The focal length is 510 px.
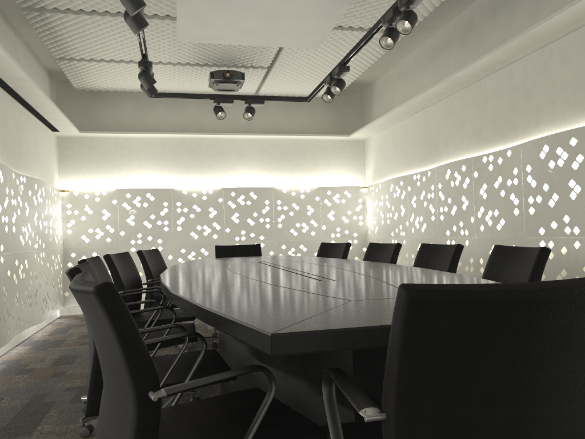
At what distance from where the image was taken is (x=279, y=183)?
20.7ft

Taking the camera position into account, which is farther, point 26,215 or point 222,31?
point 26,215

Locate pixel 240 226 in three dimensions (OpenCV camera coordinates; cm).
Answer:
(-62, 9, 605)

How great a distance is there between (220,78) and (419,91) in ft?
6.49

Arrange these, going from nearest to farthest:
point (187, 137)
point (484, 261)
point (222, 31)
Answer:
point (222, 31) < point (484, 261) < point (187, 137)

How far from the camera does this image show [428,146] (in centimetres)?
494

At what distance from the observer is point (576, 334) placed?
79 cm

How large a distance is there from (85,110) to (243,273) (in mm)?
4342

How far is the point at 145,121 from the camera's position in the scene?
5979 mm

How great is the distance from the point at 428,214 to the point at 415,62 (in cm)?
159

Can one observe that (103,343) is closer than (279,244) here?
Yes

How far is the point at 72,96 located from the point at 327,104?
3052mm

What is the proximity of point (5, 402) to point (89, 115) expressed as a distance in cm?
394

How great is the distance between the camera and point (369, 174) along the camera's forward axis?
21.2ft

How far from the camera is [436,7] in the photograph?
4201 millimetres

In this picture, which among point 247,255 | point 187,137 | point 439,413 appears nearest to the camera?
point 439,413

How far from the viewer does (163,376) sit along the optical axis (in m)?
1.55

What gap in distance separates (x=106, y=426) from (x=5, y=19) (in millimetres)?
4084

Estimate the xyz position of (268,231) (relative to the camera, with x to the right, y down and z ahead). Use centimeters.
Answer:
(-29, 14, 612)

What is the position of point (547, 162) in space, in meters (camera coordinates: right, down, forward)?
(1.64, -0.36, 3.25)

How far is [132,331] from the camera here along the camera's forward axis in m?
0.95

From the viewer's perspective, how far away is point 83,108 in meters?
5.83

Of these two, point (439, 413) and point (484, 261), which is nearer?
point (439, 413)
